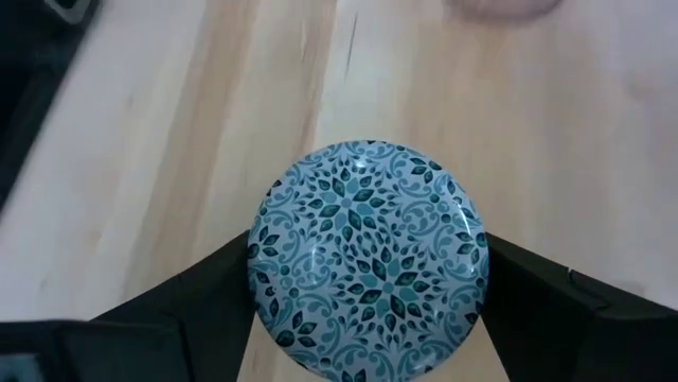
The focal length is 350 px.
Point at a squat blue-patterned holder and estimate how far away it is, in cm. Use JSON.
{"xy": [368, 271], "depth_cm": 8.2}
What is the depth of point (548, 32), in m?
0.17
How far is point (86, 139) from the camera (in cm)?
17.1
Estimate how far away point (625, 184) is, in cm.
13.9
